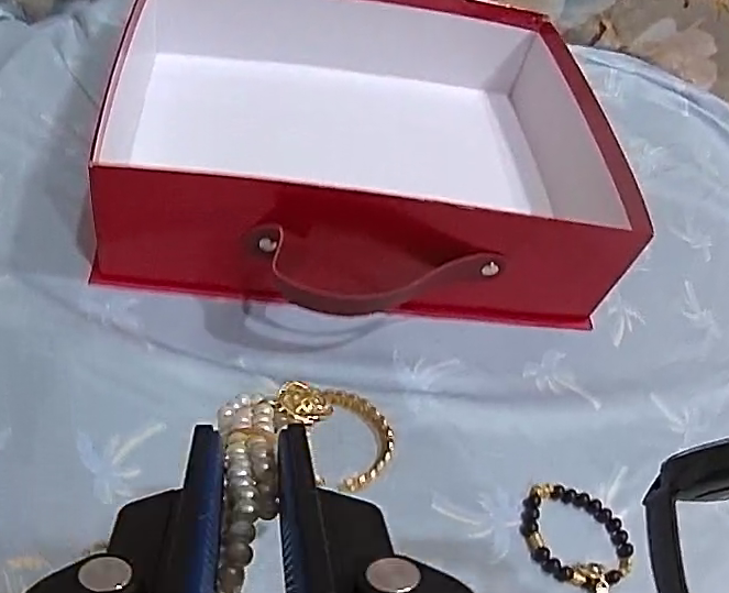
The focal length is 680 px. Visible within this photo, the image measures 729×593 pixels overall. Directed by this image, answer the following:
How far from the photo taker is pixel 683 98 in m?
0.636

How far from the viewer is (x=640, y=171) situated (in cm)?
59.0

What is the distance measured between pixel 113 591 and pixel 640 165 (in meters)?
0.618

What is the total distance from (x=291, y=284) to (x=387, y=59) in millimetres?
290

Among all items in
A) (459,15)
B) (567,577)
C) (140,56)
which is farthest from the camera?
(459,15)

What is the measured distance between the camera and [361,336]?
394mm

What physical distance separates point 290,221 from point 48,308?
144 millimetres

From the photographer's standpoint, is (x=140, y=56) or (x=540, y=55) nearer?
(x=140, y=56)

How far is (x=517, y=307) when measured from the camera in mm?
428

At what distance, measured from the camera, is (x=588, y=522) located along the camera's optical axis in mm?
343

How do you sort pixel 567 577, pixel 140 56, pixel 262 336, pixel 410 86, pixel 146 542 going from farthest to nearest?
pixel 410 86, pixel 140 56, pixel 262 336, pixel 567 577, pixel 146 542

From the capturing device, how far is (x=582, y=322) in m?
0.447

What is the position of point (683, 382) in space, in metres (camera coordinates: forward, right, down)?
(0.436, 0.225, 0.060)

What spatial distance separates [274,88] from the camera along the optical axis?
20.38 inches

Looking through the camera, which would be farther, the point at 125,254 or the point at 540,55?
the point at 540,55

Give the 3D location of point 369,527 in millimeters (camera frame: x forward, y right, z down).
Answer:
(89, 1, 31)

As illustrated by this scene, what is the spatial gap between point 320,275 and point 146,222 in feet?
0.330

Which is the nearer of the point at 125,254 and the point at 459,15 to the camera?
the point at 125,254

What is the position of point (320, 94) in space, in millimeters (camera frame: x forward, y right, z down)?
(525, -33, -162)

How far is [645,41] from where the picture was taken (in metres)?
0.665

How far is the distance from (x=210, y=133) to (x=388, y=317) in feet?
0.624

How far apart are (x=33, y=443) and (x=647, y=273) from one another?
0.450 metres

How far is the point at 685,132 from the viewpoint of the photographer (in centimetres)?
62.8
